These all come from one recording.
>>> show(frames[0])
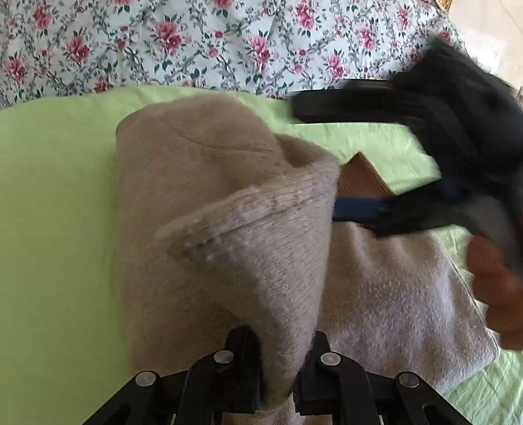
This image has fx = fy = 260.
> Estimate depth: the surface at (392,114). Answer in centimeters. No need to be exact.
9 cm
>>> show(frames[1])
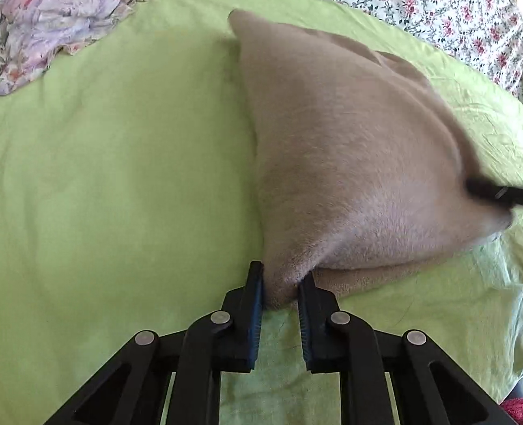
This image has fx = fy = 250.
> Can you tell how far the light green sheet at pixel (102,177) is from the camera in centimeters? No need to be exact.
13 cm
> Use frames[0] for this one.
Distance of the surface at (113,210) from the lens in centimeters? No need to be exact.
21 cm
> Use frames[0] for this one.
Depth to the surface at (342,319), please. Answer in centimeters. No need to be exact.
16 cm
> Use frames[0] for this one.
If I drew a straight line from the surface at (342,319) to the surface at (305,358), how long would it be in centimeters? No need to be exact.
10 cm
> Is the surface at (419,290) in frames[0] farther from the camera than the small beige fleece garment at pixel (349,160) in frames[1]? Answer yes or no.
yes
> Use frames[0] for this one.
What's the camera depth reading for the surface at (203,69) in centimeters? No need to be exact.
35 cm
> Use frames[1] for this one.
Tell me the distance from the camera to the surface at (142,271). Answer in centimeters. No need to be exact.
11 cm
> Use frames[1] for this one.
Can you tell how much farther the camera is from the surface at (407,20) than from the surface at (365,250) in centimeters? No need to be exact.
28 cm
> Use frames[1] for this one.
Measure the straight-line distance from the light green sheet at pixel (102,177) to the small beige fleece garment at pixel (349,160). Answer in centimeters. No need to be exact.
15 cm
